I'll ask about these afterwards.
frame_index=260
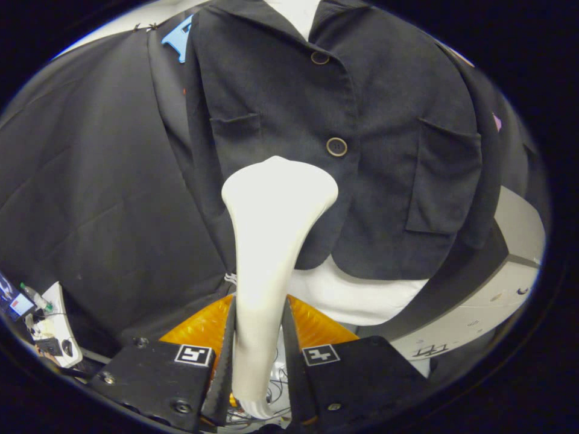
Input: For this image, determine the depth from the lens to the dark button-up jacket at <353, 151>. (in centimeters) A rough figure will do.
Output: 18
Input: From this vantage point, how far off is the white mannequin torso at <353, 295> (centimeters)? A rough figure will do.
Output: 27
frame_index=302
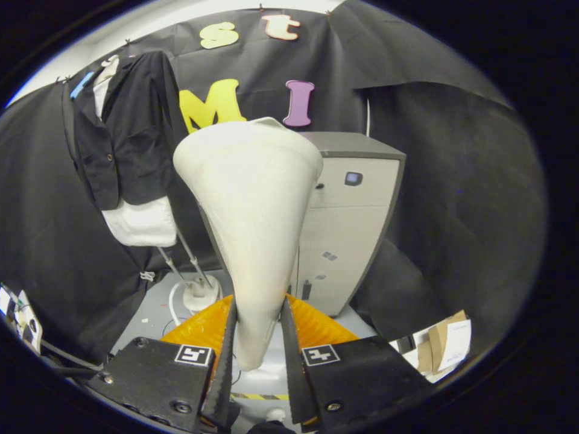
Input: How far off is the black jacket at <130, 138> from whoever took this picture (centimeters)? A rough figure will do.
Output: 36
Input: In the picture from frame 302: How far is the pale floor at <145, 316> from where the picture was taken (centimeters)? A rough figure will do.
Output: 81
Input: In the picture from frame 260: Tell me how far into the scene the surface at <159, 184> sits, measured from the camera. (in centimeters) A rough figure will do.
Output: 69
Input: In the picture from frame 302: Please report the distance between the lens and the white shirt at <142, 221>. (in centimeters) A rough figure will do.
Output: 50
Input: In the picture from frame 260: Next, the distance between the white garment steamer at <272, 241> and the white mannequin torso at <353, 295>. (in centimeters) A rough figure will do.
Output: 22
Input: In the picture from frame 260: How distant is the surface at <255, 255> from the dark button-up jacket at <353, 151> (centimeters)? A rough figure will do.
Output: 15
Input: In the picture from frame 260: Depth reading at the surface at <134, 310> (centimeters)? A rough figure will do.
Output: 66
